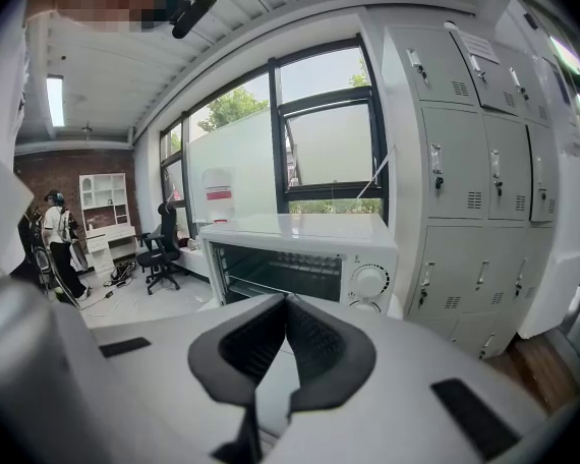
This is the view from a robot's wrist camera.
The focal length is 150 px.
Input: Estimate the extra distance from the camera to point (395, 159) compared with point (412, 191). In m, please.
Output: It's 0.23 meters deeper.
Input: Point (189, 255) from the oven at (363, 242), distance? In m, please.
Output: Straight line: 2.39 meters.
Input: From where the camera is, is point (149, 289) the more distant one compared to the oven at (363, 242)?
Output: yes
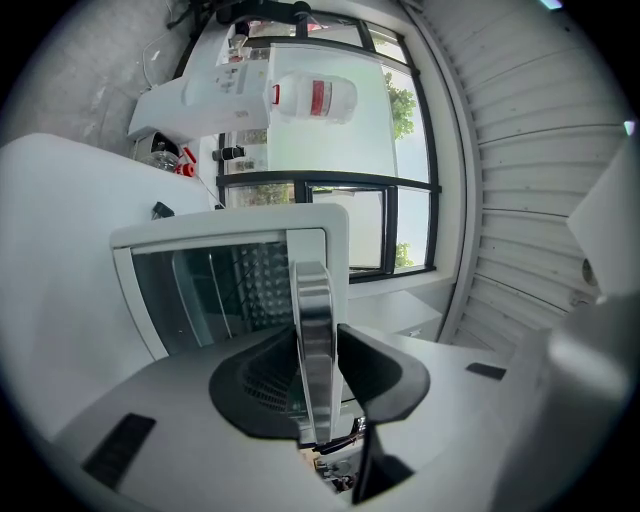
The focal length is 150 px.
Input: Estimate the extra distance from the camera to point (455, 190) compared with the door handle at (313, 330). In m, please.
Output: It's 1.16 meters deeper.
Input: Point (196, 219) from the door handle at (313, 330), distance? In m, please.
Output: Straight line: 0.12 meters.
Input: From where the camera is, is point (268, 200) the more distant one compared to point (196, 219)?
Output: yes
